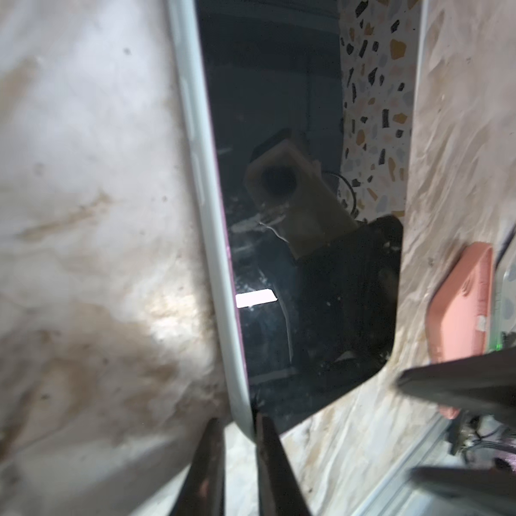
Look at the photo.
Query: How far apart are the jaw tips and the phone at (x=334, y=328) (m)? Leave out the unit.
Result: 0.051
